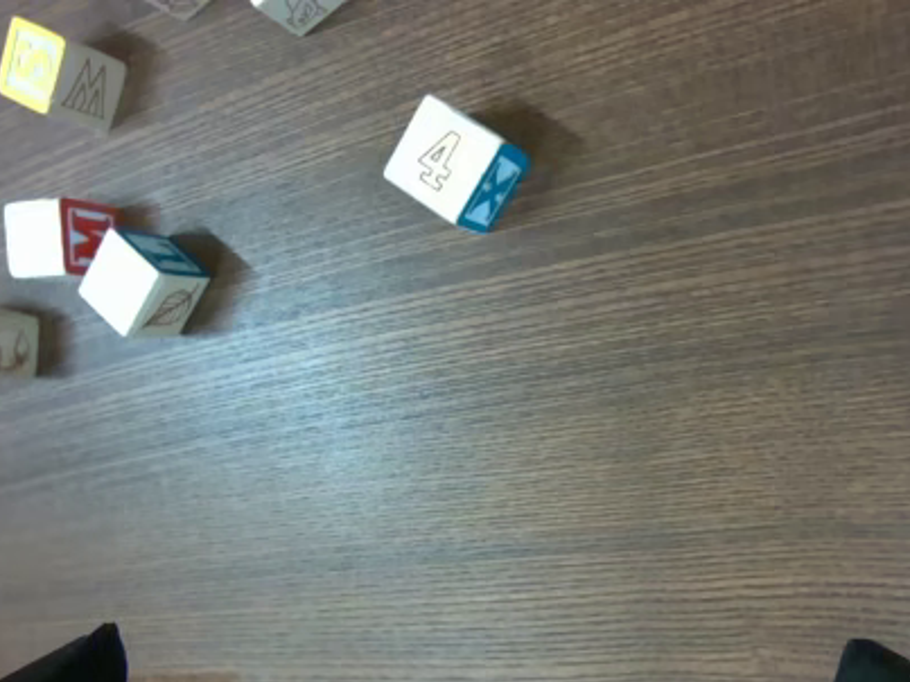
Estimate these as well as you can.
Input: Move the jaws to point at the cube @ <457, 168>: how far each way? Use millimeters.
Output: 8 millimetres to the left and 43 millimetres up, roughly.
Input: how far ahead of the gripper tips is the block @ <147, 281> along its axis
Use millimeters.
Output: About 193 millimetres, forward only.
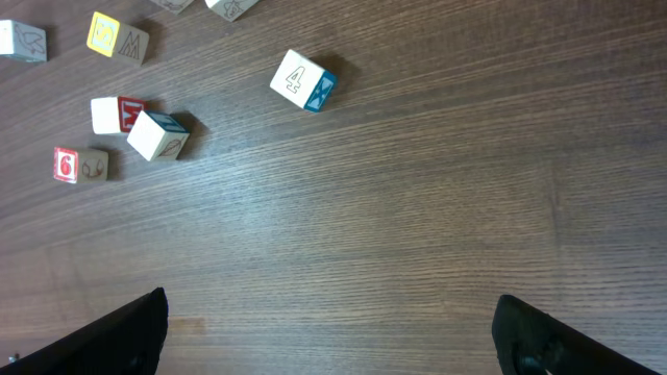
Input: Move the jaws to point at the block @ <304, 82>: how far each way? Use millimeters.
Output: 18 millimetres to the left and 40 millimetres up, roughly.
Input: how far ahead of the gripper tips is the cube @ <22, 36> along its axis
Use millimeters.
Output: About 272 millimetres, forward only.
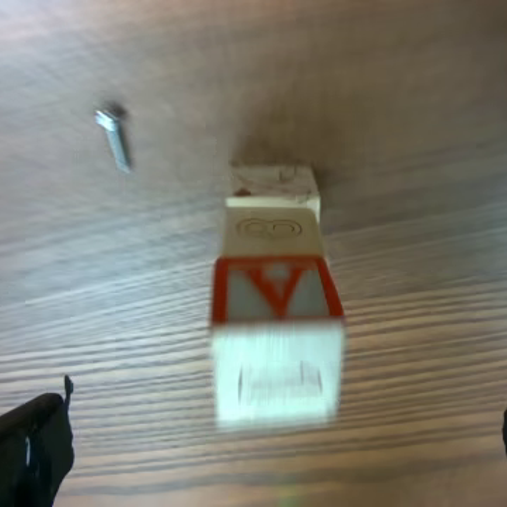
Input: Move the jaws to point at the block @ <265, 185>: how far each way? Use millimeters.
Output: 10 millimetres to the left and 25 millimetres up, roughly.
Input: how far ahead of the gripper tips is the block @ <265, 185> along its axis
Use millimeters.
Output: About 79 millimetres, forward only.
